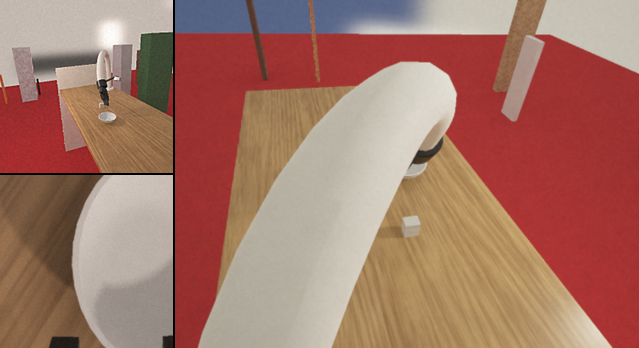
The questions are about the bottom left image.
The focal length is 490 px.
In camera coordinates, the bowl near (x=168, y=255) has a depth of 26.5 cm.
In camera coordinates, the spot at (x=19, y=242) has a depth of 23.5 cm.
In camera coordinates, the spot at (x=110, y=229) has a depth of 25.0 cm.
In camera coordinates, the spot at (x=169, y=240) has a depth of 26.5 cm.
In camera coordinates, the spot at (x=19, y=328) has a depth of 23.5 cm.
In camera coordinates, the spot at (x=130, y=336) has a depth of 24.5 cm.
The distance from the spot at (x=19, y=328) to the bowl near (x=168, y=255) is 9.0 cm.
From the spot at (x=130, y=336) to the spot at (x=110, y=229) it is 5.5 cm.
